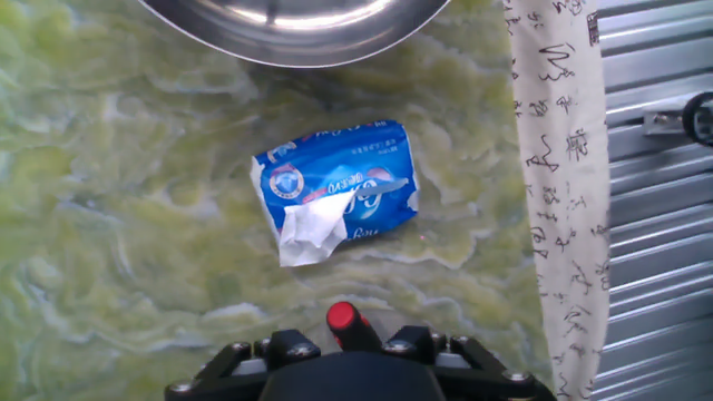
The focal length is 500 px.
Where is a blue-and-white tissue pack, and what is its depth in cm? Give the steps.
Position in the image: (335, 183)
Edges: (266, 215), (412, 165)
Apparent size = √((412 - 266)² + (215 - 165)²) = 154 px
Actual size ≈ 14.1 cm
Distance = focal length · actual size / apparent size = 500 · 14.1 / 154 = 45.8 cm
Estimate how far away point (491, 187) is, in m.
0.536
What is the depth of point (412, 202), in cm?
49.1
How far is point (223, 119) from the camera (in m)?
0.459
